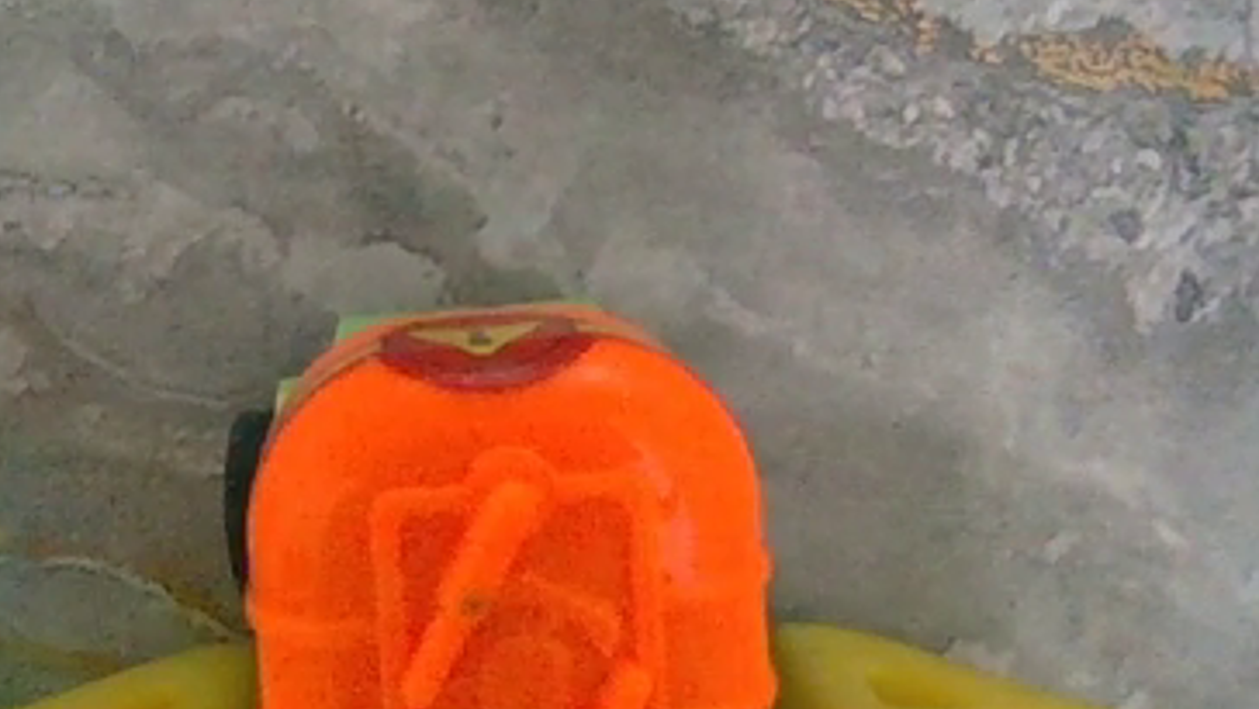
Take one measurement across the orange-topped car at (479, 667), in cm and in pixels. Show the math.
Real span: about 2.4 cm
Edges: (256, 680), (768, 652)
Span in pixels = sqrt((768 - 256)^2 + (680 - 652)^2) = 513 px
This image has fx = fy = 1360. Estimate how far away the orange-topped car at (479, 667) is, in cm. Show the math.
Depth = focal length * real span / span in pixels = 1360 * 2.4 / 513 = 6.4 cm
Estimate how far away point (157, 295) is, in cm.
9.7
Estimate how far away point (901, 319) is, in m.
0.10
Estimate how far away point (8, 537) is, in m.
0.10
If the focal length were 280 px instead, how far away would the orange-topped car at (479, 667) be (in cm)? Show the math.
Depth = focal length * real span / span in pixels = 280 * 2.4 / 513 = 1.3 cm
